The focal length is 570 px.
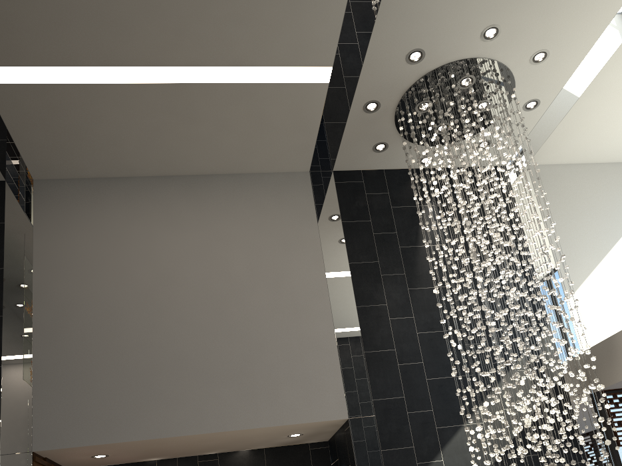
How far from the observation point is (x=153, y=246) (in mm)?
6617

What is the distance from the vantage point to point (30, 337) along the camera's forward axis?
587 cm

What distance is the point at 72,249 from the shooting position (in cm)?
645

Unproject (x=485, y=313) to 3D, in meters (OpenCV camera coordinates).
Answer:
(1.86, 0.85, 6.12)

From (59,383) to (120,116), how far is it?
2786 millimetres

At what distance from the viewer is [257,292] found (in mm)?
6508

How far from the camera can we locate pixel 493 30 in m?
6.07

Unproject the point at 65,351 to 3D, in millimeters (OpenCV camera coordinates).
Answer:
(-2563, 1210, 5845)

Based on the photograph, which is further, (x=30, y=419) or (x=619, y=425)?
(x=619, y=425)

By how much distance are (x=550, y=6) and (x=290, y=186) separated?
3.18m

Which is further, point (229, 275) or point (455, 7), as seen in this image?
point (229, 275)

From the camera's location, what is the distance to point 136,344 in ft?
19.6

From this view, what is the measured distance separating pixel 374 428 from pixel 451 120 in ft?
11.1

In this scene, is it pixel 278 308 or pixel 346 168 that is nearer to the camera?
pixel 278 308

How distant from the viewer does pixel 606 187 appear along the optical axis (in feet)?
26.3

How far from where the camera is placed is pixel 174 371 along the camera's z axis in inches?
232

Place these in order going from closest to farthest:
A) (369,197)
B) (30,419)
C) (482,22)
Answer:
(30,419) < (482,22) < (369,197)

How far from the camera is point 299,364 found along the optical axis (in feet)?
20.1

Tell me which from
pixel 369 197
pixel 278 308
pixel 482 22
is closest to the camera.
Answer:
pixel 482 22

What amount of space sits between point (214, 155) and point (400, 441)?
152 inches

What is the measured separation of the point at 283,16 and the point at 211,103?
119 centimetres

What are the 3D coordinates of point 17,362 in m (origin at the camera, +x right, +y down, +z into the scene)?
(-3.01, 1.30, 5.72)

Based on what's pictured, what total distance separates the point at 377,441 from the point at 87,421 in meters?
3.00
